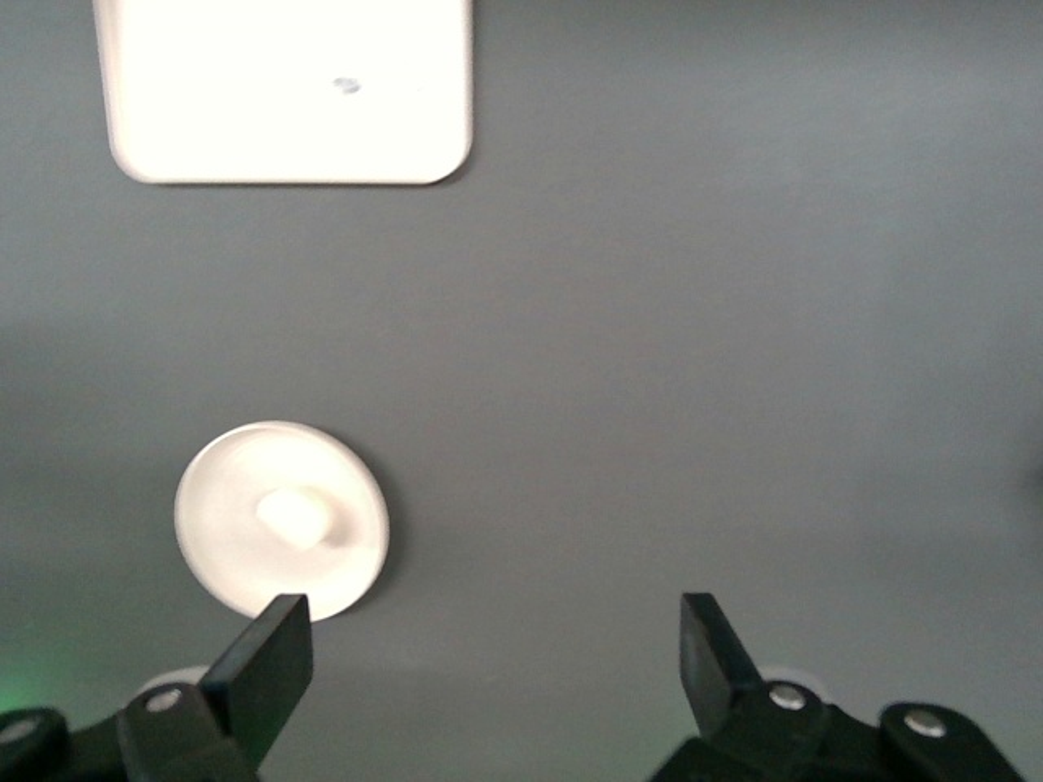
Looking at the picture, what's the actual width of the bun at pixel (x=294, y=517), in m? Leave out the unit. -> 0.064
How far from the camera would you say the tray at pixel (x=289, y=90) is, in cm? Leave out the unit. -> 52.7
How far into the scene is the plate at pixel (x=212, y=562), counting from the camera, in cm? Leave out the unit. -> 60.1
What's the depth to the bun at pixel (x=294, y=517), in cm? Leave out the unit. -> 56.4
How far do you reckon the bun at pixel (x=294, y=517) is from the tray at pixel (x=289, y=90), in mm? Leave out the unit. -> 369
